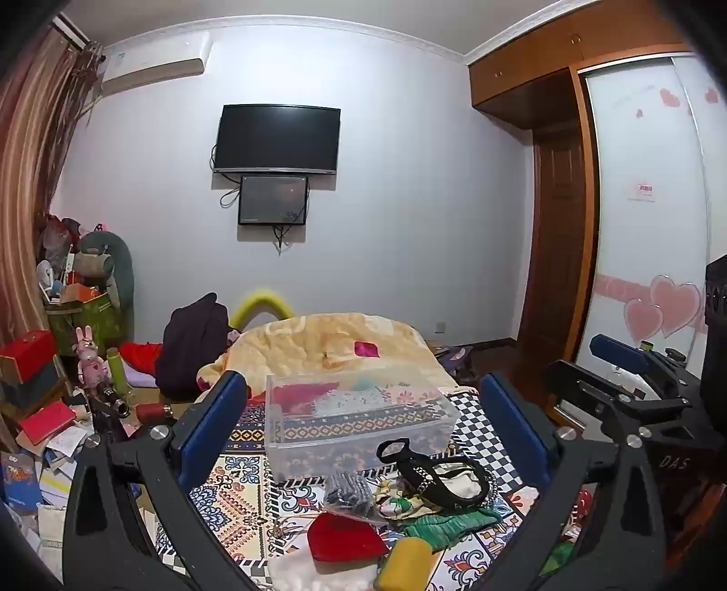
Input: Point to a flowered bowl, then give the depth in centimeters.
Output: Not in this picture.
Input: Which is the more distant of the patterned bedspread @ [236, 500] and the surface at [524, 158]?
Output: The surface at [524, 158].
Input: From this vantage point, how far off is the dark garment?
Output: Approx. 80.1 cm.
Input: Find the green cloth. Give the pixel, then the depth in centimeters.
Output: [440, 522], 21.9 cm
